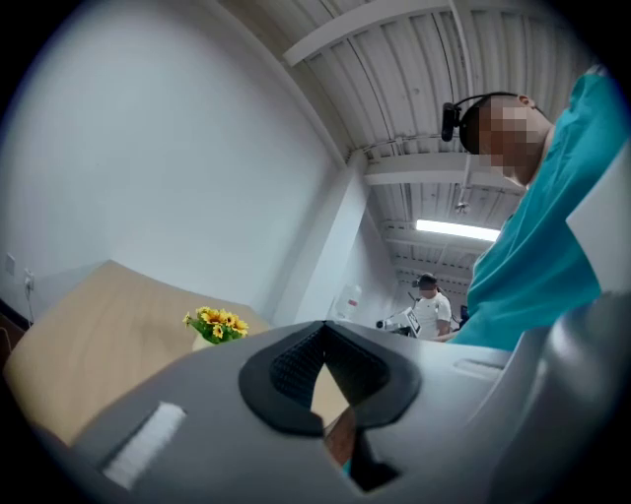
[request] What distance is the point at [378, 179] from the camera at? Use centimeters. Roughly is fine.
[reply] I'd estimate 177 centimeters.
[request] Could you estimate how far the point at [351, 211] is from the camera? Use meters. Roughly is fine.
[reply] It's 1.70 meters away.
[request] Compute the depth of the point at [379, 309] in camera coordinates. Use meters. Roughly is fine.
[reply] Close to 4.62 meters.
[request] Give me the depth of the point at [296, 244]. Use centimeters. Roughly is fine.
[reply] 146 centimeters, roughly.
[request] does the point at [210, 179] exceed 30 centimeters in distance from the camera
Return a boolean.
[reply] True
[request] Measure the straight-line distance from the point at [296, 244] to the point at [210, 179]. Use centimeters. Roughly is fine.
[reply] Somewhere around 92 centimeters.
